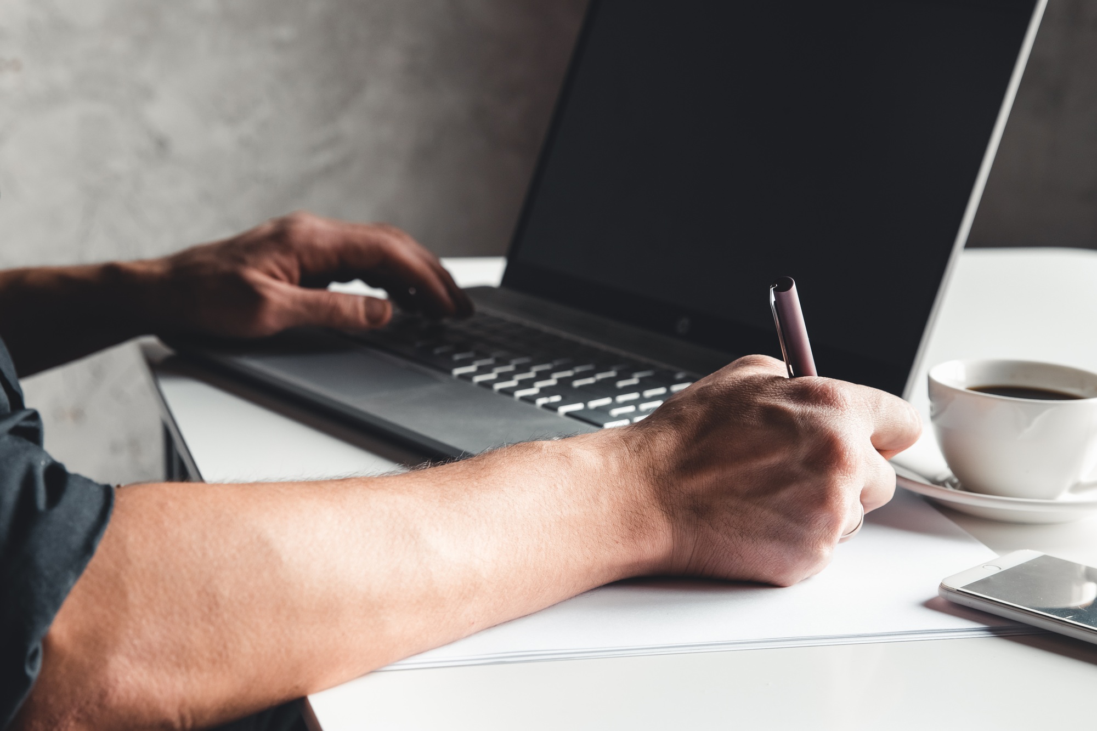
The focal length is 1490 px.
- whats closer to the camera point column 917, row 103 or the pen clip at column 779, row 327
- The pen clip at column 779, row 327, by the look of it.
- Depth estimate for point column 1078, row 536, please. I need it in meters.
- Estimated at 0.617 m.
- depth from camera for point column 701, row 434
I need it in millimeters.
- Close to 595 mm.
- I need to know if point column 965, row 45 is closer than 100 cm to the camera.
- Yes.
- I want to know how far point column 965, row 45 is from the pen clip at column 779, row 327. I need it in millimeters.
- They're about 231 mm apart.
